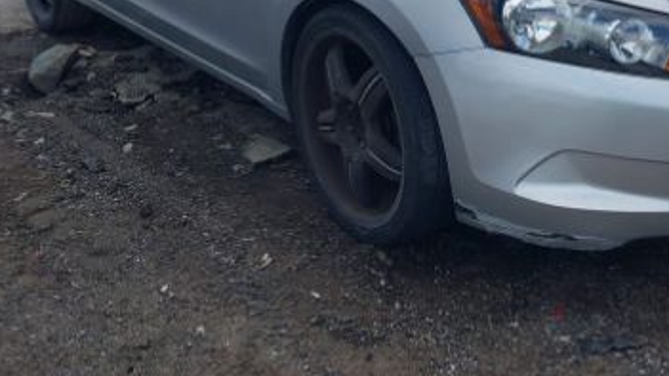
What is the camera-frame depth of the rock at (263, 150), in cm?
409.2
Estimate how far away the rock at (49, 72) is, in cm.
487.5
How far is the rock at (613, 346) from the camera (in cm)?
290.4
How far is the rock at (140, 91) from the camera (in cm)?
469.9
